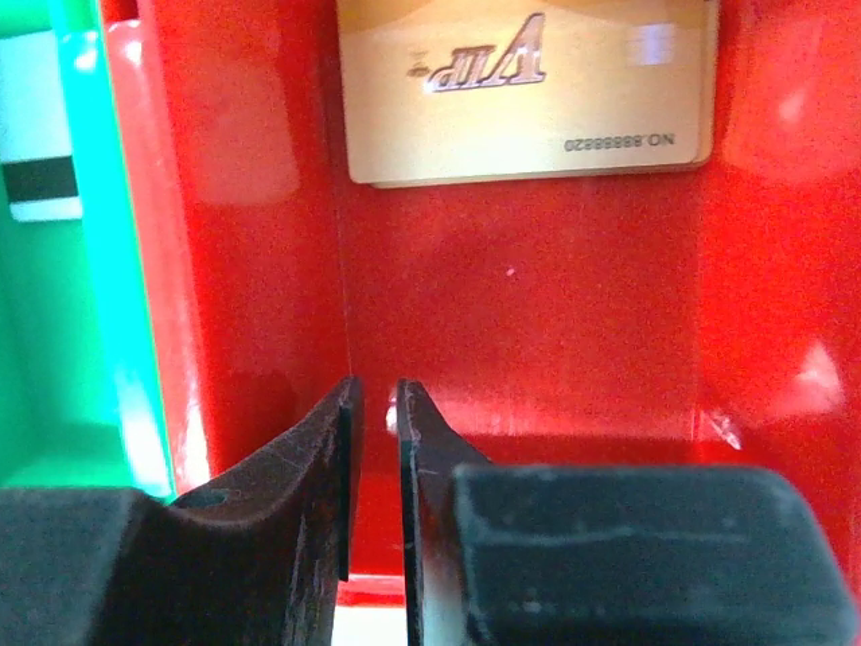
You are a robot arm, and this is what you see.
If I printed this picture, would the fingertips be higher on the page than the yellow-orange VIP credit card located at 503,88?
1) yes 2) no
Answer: 2)
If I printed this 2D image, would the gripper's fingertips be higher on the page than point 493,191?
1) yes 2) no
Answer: 2)
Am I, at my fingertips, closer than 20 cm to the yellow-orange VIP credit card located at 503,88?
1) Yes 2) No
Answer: 1)
